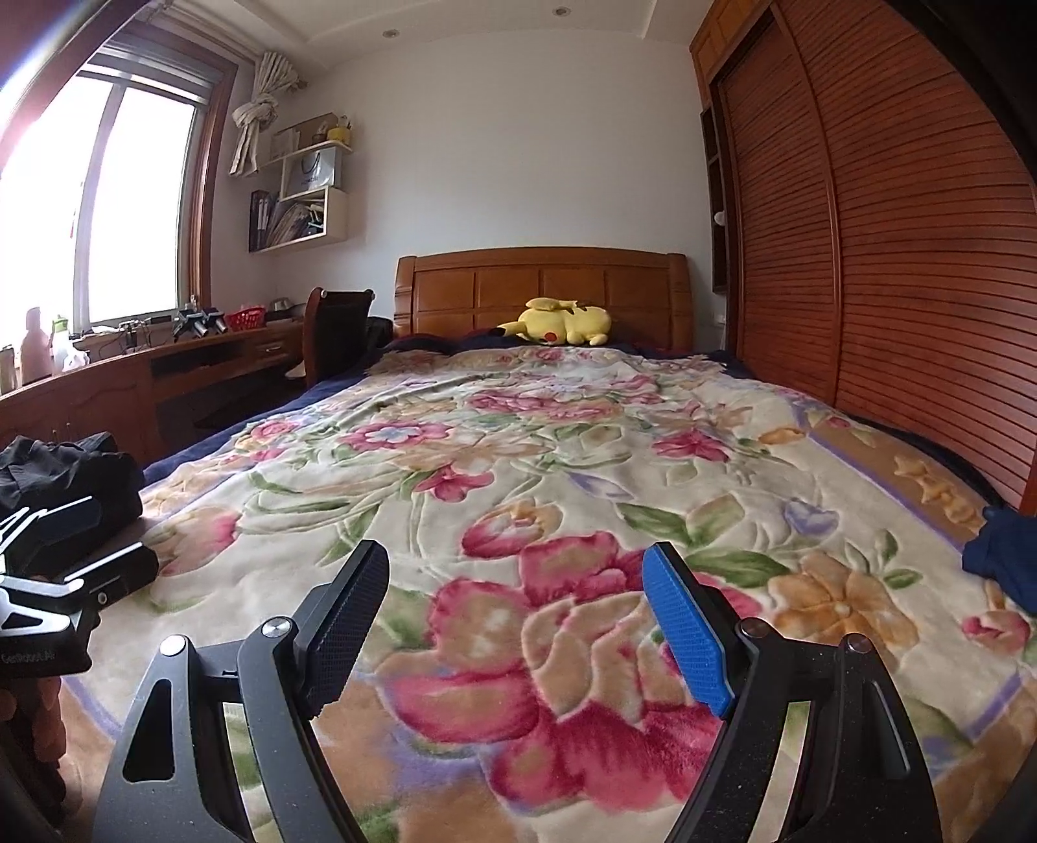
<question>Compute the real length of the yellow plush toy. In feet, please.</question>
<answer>1.2 feet</answer>
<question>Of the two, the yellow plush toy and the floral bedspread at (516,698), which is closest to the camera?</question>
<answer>the floral bedspread</answer>
